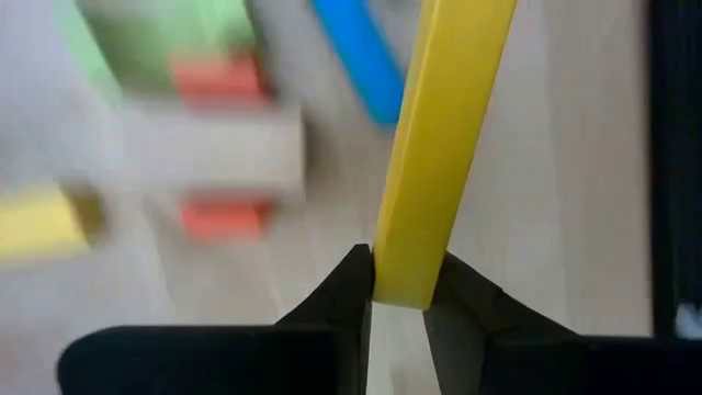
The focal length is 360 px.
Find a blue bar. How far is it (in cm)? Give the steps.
Position in the image: (357, 55)
Opposite edges: (344, 68), (391, 44)
Size in the image = √((391 - 344)² + (68 - 44)²) = 53 px
Real size ≈ 2.0 cm
Distance from the camera = focal length × real size / size in the image = 360 × 2.0 / 53 = 13.6 cm
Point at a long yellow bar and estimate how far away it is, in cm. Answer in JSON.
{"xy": [439, 144], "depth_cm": 7.2}
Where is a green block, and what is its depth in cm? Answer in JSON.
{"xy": [166, 38], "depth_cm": 14.6}
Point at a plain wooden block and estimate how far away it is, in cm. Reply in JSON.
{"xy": [214, 155], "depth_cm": 12.5}
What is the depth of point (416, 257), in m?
0.080
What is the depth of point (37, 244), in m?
0.140
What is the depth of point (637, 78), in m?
0.166
